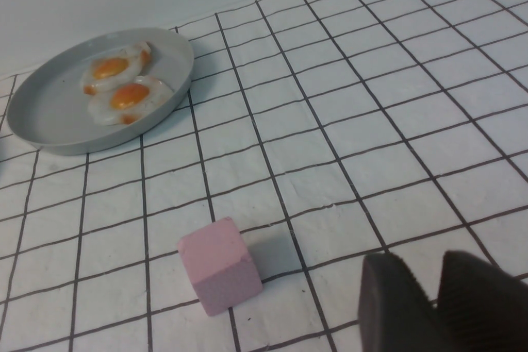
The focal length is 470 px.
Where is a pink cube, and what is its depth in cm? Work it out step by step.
Position in the image: (222, 272)
Opposite edges: (201, 228), (237, 303)
Span in the image = sqrt((237 - 201)**2 + (303 - 228)**2) = 83 px
Real span ~ 4.7 cm
Depth = focal length * real span / span in the image = 470 * 4.7 / 83 = 26.6 cm
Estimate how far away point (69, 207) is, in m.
0.359
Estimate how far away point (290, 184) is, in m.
0.322
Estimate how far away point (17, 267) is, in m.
0.327
